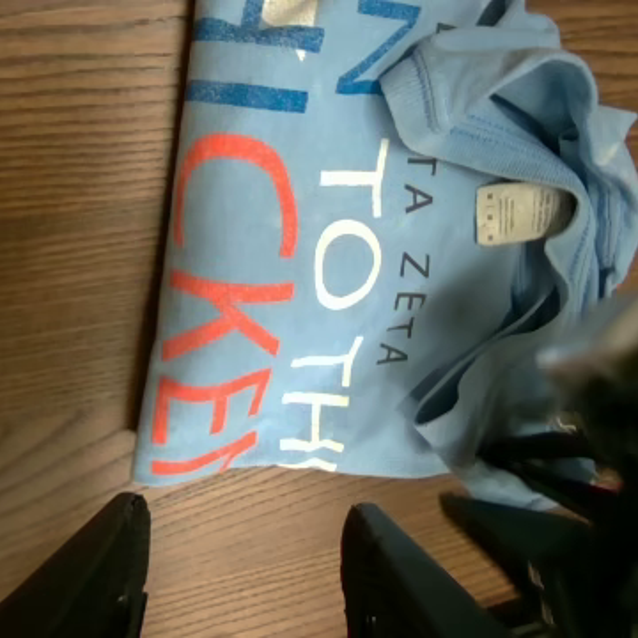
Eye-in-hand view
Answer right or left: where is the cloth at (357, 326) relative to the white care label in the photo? left
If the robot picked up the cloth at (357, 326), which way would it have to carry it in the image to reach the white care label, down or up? up
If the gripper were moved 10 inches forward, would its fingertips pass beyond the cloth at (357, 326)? yes
